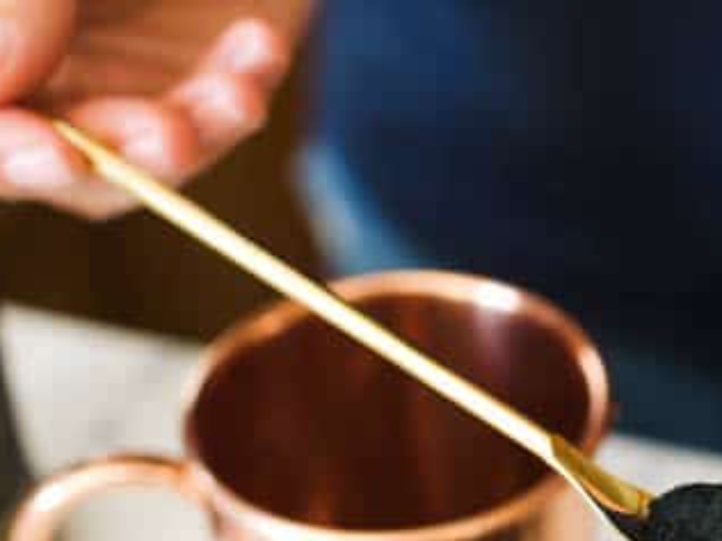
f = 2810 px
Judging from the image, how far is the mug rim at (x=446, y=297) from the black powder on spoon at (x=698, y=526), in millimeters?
133
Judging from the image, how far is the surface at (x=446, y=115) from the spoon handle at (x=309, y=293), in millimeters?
320
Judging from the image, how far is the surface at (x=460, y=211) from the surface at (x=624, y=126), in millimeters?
66
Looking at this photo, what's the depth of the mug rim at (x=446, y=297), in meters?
0.58
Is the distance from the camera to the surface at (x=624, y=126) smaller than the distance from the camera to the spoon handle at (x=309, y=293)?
no
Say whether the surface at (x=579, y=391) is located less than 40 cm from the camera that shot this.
no
